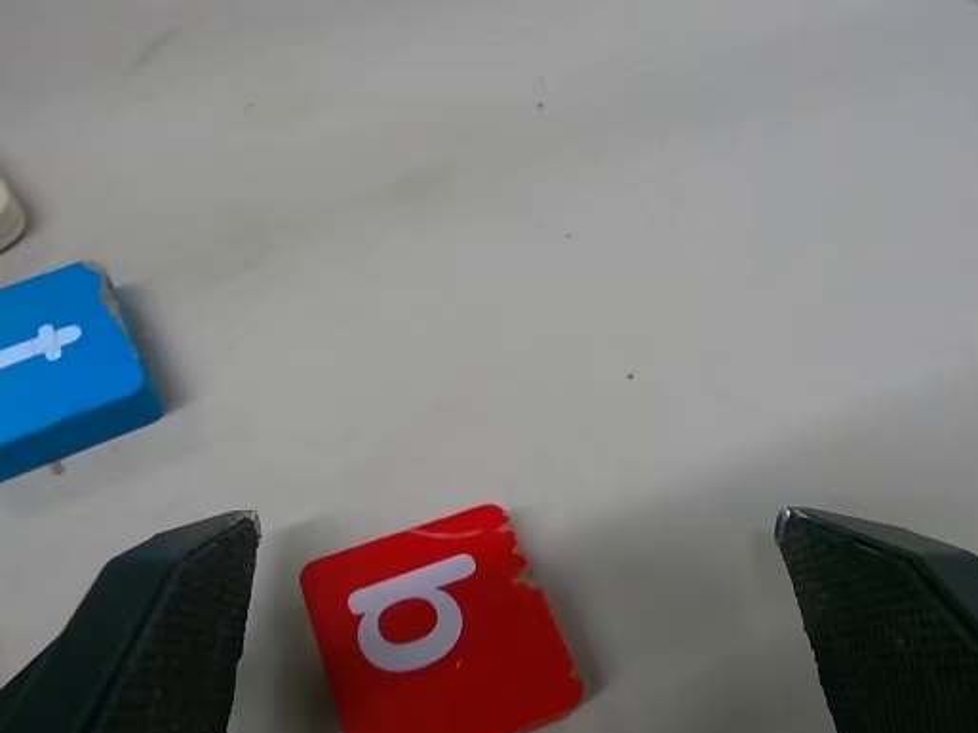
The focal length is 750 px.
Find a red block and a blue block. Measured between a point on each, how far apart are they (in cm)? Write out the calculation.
Red block: at (446, 657), depth ≈ 9.5 cm
Blue block: at (40, 376), depth ≈ 11.3 cm
Offset in the image plane ≈ 7.3 cm
Depth offset = 11.3 − 9.5 = 1.8 cm
Straight-line distance = √(offset in the image plane² + depth offset²) = √(7.3² + 1.8²) = 7.5 cm
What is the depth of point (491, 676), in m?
0.094
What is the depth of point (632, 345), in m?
0.123
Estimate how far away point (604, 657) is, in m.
0.098
